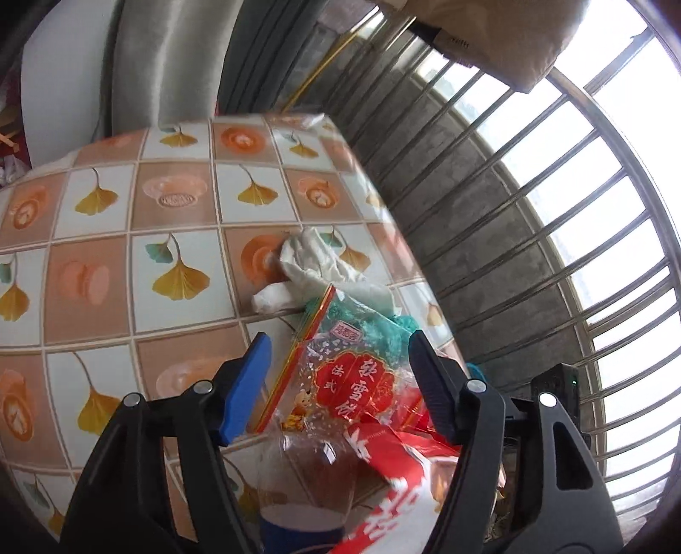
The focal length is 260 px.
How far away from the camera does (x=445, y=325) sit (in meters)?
0.356

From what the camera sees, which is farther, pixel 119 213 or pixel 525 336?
pixel 525 336

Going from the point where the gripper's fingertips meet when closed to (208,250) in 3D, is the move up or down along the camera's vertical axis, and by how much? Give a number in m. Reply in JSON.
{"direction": "up", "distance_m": 0.056}

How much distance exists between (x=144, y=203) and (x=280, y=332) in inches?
7.69

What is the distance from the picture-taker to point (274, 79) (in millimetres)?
626

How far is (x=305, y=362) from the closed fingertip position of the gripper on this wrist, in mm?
77

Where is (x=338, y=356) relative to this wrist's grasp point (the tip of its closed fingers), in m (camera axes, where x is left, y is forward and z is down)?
(0.001, 0.074, 0.032)

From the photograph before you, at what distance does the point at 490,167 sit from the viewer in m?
0.825

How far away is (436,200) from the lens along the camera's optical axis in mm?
1039

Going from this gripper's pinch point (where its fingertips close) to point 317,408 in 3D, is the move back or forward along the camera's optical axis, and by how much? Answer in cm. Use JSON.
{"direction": "forward", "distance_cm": 6.9}

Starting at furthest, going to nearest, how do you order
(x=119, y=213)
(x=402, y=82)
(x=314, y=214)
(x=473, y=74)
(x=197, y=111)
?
(x=402, y=82), (x=473, y=74), (x=197, y=111), (x=314, y=214), (x=119, y=213)

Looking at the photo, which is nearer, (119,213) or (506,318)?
(119,213)

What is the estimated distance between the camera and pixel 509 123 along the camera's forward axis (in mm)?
700

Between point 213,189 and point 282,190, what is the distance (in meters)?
0.089

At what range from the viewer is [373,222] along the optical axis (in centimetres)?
38.0

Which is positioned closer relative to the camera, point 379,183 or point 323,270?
point 323,270

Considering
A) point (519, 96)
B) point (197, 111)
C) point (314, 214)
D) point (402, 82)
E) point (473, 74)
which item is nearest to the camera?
point (314, 214)

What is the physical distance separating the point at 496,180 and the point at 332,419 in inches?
38.75

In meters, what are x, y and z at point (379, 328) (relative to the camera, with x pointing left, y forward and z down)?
(-0.035, 0.225, 0.049)

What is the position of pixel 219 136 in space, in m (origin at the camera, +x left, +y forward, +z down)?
(0.169, 0.307, -0.192)

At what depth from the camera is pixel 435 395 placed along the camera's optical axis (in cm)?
7.9

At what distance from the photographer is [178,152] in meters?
0.260

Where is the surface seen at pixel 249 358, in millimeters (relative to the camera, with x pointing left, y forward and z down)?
(33, 88, 31)

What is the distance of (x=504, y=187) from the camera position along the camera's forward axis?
2.626 feet

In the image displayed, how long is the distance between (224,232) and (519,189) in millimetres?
920

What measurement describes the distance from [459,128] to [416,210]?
1.382 feet

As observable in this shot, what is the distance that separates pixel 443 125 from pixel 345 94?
71.3cm
